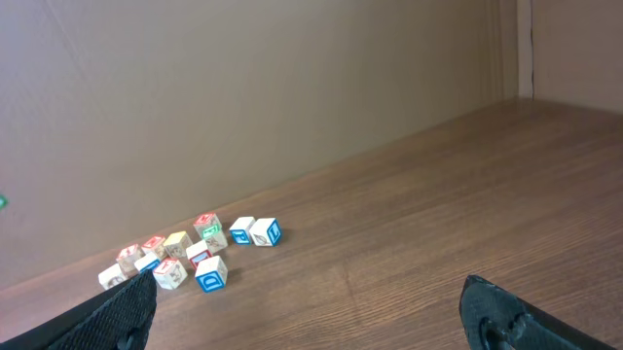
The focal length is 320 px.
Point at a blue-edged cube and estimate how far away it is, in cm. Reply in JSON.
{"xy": [210, 275], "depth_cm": 40.2}
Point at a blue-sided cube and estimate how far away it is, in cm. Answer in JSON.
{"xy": [240, 227], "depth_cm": 47.6}
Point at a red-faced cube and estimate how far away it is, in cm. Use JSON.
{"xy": [198, 252], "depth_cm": 45.0}
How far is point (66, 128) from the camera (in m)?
0.541
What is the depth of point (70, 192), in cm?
58.1
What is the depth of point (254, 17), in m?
0.531
